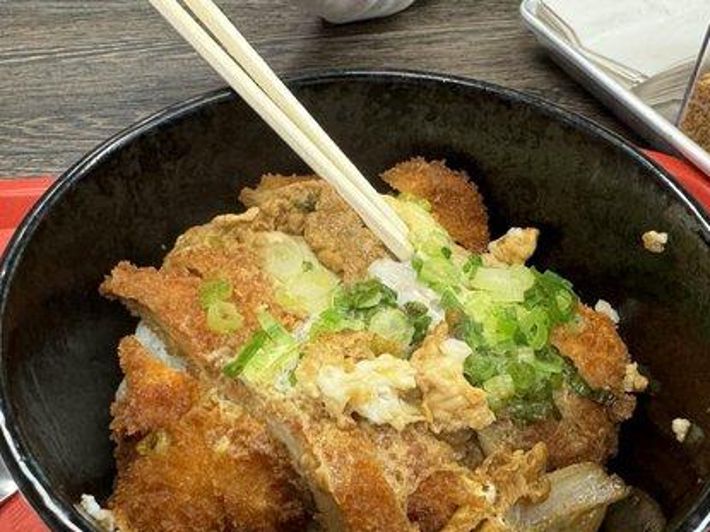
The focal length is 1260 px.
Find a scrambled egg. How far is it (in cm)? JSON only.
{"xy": [372, 390], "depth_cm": 29.4}
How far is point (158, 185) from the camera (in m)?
0.336
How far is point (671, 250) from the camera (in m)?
0.324
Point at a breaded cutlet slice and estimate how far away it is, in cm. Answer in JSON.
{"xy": [310, 450], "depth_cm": 29.2}
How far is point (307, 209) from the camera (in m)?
0.346
